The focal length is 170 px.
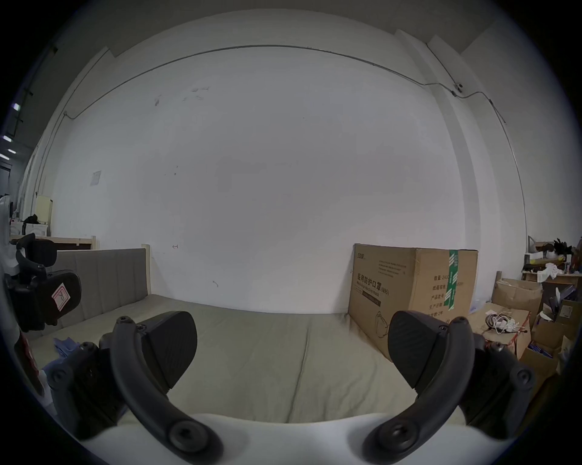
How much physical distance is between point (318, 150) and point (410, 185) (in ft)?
2.674

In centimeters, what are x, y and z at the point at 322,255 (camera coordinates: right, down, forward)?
(21.3, 15.0, 112.4)

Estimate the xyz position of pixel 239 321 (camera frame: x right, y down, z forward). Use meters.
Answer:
(-0.298, 0.517, 0.895)

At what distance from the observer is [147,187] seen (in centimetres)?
106.0

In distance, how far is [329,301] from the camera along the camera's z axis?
1112 millimetres

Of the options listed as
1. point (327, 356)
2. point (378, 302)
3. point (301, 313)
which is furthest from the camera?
point (301, 313)

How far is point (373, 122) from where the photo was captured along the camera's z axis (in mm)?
1172

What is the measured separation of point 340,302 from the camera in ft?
3.664

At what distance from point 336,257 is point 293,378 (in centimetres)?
80.5

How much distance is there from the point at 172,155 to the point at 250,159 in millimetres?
682

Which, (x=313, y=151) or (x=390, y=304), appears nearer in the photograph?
(x=390, y=304)

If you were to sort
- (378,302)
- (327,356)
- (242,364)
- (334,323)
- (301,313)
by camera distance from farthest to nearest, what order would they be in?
(301,313), (334,323), (378,302), (327,356), (242,364)

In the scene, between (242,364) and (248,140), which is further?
(248,140)

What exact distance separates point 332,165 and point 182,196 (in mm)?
1111

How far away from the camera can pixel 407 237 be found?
114.9 cm

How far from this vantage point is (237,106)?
113.0 cm

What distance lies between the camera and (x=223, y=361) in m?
0.515

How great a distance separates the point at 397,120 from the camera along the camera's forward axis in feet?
3.877

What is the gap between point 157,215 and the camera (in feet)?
3.477

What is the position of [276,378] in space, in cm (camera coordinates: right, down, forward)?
(-5.0, 51.0, 46.1)

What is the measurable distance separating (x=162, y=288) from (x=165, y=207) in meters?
0.614

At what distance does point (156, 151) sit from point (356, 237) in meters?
1.768

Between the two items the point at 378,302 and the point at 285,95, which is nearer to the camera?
the point at 378,302
